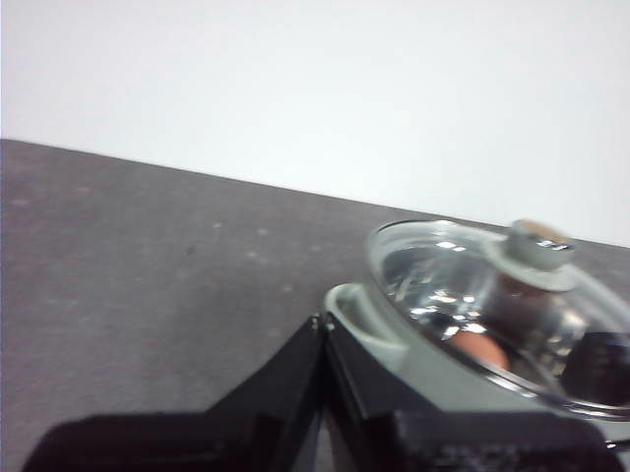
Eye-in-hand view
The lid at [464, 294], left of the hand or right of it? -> right
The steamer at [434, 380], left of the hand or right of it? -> right
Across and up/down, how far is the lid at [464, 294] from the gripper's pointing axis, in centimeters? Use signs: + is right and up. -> [14.2, -14.0]
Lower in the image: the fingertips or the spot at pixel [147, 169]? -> the fingertips
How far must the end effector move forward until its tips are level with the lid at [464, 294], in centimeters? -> 28.6
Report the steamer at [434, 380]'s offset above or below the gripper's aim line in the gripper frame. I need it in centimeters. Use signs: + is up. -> -10.6
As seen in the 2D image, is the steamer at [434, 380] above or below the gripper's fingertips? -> below
